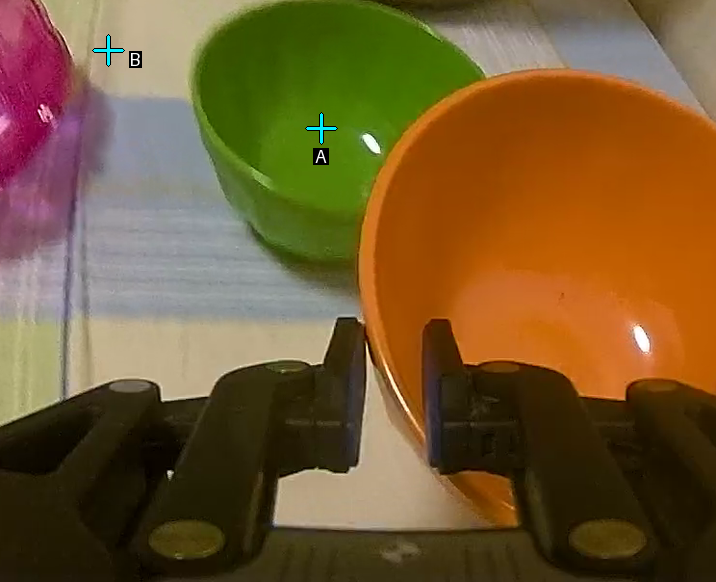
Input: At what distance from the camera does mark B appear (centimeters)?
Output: 39.7 cm
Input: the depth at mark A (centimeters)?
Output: 37.6 cm
